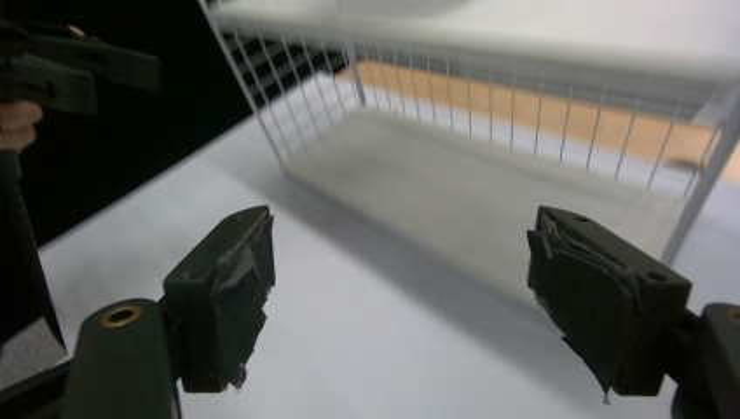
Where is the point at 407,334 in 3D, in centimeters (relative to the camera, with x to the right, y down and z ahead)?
(3.0, 10.0, 30.2)

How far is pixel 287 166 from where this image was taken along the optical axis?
1.572ft

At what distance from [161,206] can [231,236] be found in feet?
1.597

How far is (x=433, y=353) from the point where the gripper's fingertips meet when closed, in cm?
20.6

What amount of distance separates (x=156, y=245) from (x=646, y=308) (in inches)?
19.34

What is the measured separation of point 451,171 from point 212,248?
344 mm

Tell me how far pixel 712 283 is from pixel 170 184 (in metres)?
0.600

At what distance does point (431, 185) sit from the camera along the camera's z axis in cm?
39.1

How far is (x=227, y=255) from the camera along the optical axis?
75mm

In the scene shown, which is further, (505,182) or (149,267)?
(149,267)

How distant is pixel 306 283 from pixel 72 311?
0.267m

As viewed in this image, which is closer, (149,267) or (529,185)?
(529,185)

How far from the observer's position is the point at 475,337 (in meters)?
0.287

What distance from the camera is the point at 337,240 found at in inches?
15.33

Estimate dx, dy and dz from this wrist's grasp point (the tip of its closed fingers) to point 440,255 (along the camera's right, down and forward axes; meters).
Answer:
(0.053, 0.034, 0.220)

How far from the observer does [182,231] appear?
0.459 metres

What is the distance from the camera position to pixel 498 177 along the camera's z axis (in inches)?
14.82

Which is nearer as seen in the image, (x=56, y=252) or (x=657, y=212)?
(x=657, y=212)

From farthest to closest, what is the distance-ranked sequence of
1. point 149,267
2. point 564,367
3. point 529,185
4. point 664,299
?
point 149,267, point 529,185, point 564,367, point 664,299

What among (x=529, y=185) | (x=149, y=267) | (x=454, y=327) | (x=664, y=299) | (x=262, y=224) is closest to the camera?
(x=664, y=299)

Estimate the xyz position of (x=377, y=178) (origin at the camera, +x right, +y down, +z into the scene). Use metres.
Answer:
(0.009, -0.033, 0.419)

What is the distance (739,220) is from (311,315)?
360 millimetres

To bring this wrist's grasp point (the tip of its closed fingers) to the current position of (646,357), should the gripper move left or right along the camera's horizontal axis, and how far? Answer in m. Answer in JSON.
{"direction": "right", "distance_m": 0.041}

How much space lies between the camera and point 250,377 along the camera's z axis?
1.010 feet

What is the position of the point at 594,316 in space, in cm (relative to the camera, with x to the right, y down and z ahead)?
(4.5, 2.2, 7.6)

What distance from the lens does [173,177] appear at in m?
0.548

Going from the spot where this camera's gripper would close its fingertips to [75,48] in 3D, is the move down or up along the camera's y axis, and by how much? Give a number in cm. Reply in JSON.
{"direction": "up", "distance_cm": 12.4}
